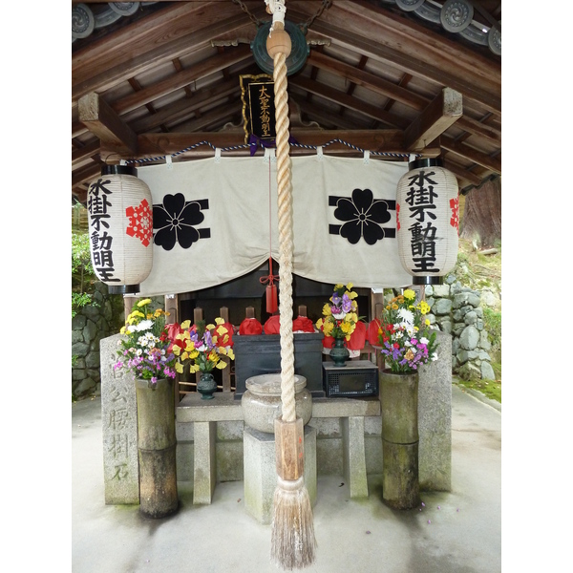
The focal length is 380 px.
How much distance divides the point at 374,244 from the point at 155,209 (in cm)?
306

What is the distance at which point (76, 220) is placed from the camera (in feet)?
35.8

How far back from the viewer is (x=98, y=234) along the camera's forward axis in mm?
4457

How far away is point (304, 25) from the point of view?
13.3 ft

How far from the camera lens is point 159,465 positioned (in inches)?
168

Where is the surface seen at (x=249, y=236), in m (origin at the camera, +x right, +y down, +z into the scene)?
(-0.50, -0.69, 5.24)

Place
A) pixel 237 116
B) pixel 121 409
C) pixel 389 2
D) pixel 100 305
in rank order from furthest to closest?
pixel 100 305
pixel 237 116
pixel 121 409
pixel 389 2

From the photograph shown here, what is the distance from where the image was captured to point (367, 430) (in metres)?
5.04

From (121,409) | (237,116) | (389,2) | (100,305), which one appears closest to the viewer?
(389,2)

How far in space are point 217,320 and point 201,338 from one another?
0.30 m

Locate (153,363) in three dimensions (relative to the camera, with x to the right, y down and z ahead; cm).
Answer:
(-151, 87, 432)

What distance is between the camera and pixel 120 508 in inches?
177

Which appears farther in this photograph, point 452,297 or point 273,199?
point 452,297

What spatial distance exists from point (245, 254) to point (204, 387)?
1830 millimetres

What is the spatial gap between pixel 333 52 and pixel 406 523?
18.5 feet

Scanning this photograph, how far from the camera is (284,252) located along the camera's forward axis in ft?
6.12

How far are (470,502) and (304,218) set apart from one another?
4031 mm

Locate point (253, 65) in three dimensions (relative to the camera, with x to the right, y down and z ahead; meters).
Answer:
(-0.50, -3.39, 5.86)

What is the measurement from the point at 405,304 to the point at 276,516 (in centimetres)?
335

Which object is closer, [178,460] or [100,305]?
[178,460]

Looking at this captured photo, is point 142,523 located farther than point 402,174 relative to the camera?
No

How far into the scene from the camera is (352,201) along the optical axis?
5355mm

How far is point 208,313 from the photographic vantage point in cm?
890
